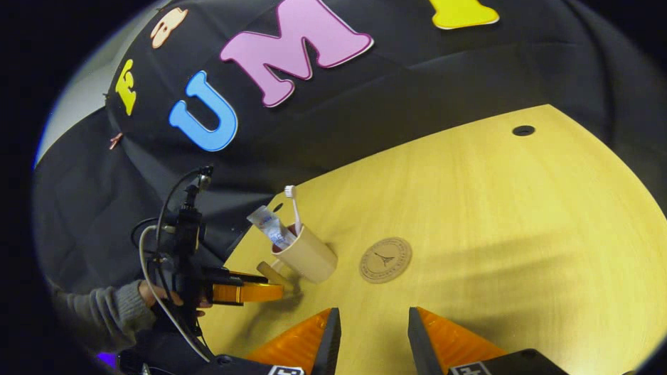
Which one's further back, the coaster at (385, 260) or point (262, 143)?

point (262, 143)

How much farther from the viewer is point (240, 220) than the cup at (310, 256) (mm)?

approx. 777 mm

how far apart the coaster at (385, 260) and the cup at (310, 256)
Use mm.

approx. 122 mm

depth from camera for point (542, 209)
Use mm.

approx. 199 mm

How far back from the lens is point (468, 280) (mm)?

approx. 203 mm

